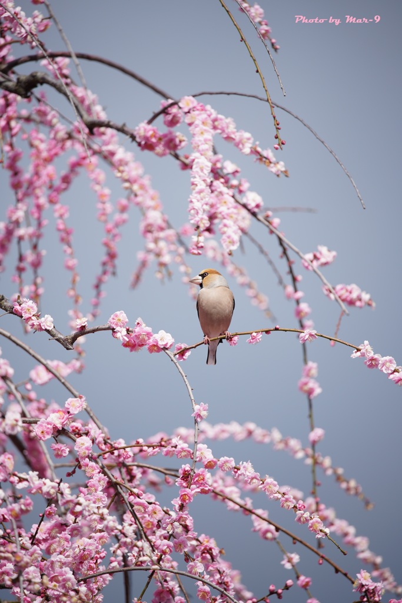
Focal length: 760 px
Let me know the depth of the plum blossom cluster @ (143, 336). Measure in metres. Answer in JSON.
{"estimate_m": 1.161}
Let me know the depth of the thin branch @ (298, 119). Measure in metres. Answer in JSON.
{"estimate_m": 1.354}
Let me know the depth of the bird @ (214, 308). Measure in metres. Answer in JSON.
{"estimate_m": 1.295}
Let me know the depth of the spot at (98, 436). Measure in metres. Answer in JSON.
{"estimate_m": 1.272}
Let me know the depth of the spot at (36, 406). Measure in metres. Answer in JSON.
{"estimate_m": 1.752}
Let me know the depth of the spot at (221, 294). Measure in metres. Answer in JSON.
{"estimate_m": 1.304}
